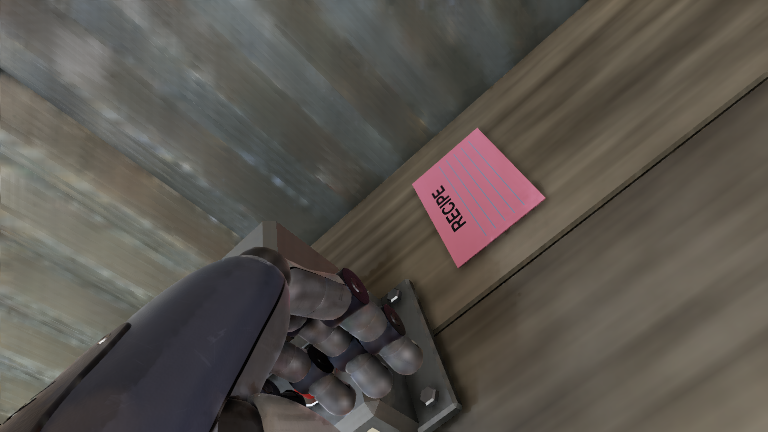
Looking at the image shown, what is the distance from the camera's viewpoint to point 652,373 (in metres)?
0.23

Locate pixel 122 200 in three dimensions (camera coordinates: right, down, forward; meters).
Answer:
(-0.251, -0.015, 0.489)

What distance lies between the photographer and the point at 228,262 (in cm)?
12.8

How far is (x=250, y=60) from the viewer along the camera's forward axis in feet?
1.50

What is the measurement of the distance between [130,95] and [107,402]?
1.406ft

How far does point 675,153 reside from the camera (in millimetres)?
295

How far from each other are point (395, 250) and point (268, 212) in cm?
17.0

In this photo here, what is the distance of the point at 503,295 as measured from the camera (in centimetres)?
31.8

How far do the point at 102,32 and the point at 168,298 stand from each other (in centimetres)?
39.9

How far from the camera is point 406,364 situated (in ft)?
0.65

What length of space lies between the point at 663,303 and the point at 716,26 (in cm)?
20.4

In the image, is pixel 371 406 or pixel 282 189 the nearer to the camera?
pixel 371 406

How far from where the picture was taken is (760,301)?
0.22m

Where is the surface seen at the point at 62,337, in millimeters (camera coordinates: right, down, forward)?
(-362, 137, 573)

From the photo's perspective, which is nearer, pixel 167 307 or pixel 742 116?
pixel 167 307

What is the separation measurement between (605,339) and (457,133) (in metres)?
0.26

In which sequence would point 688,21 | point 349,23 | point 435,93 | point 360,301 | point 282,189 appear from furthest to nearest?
1. point 282,189
2. point 435,93
3. point 349,23
4. point 688,21
5. point 360,301

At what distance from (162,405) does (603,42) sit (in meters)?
0.42

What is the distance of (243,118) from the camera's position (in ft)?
1.54

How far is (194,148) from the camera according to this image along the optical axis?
0.48 meters

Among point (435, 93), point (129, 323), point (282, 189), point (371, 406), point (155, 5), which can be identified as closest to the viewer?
point (129, 323)

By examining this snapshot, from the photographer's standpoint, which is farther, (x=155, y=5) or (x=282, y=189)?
(x=282, y=189)

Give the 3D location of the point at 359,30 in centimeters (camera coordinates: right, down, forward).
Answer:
(-2.2, -16.8, 46.1)
